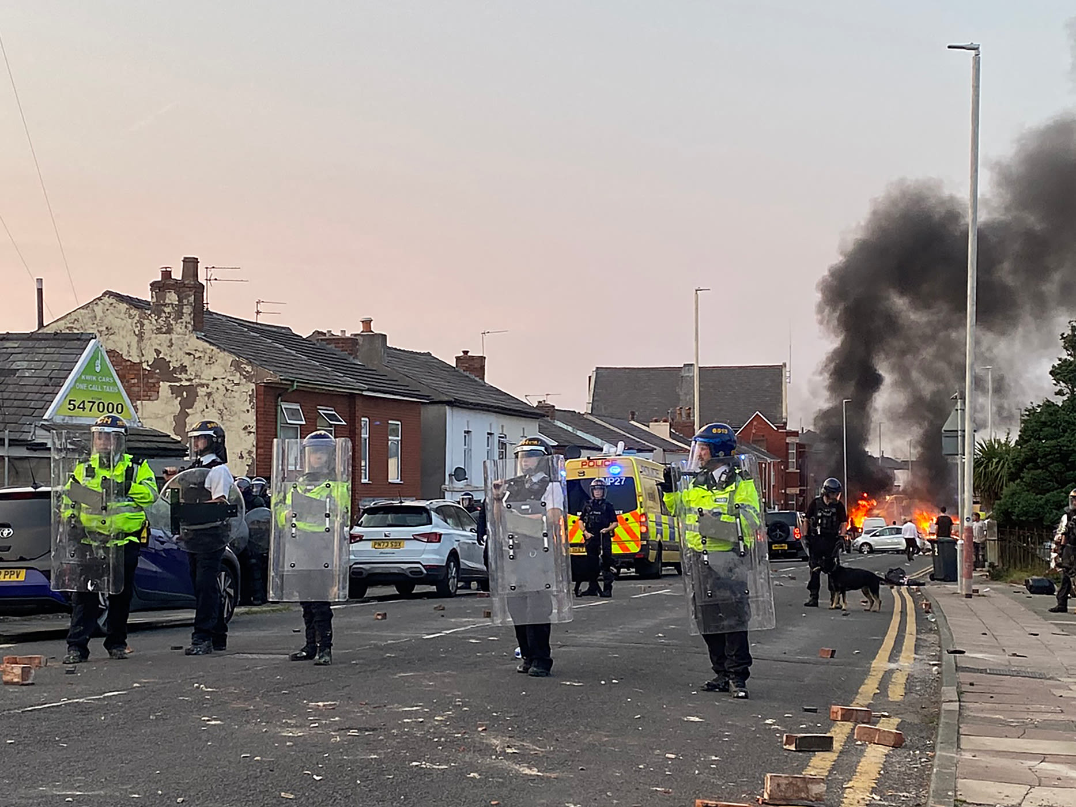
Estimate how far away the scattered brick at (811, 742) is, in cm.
745.3
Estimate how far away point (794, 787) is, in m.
6.082
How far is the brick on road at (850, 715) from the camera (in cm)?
860.2
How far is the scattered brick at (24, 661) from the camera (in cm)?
1024.2
